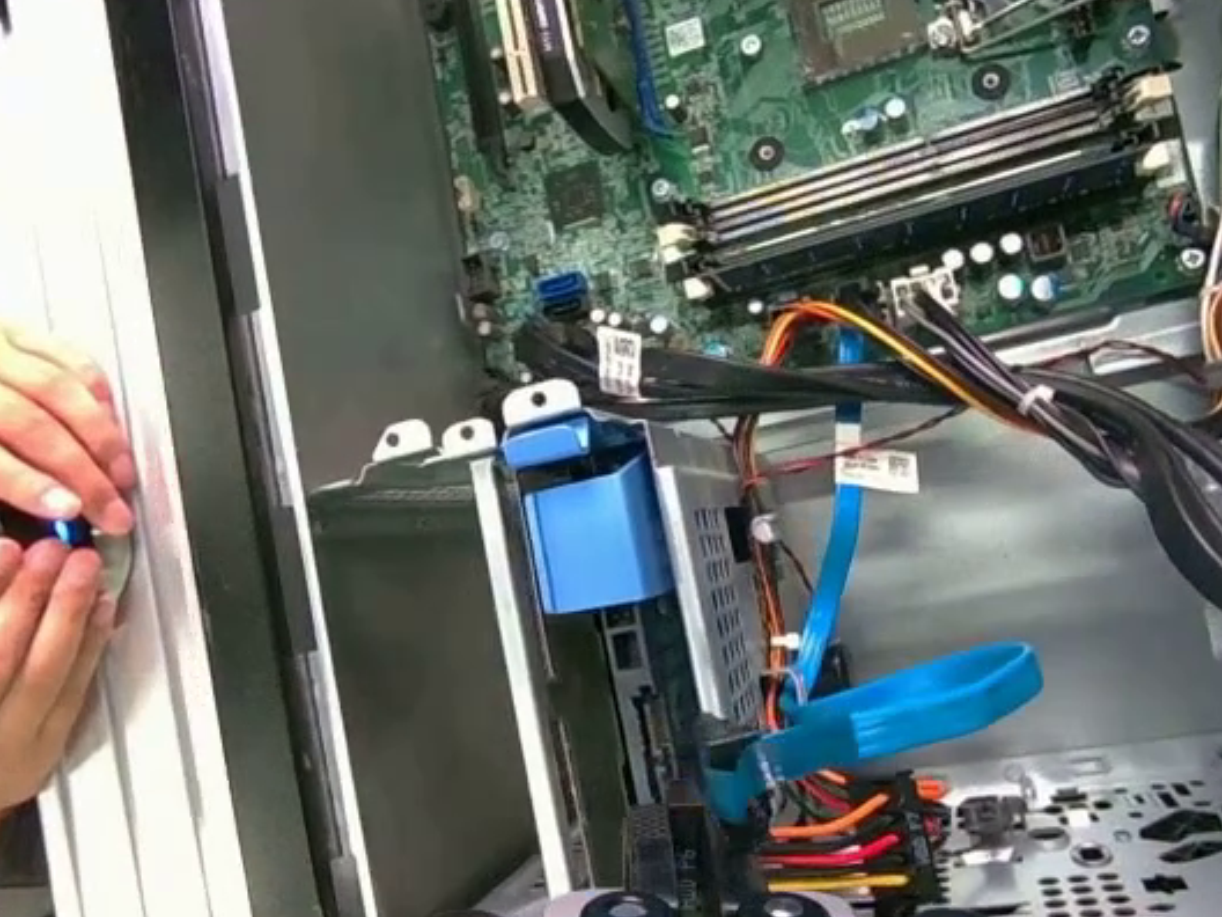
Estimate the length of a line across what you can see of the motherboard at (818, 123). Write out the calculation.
Actual size ≈ 24.9 cm
Opposite edges: (450, 152), (1170, 97)
Size in pixels = sqrt((1170 - 450)^2 + (152 - 97)^2) = 722 px
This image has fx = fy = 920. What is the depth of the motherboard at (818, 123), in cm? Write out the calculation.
Distance from the camera = focal length * actual size / size in pixels = 920 * 24.9 / 722 = 31.7 cm
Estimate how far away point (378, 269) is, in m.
0.278
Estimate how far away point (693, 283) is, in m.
0.305
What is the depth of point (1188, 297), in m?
0.286
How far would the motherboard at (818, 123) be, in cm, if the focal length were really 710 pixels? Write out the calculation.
Distance from the camera = focal length * actual size / size in pixels = 710 * 24.9 / 722 = 24.5 cm
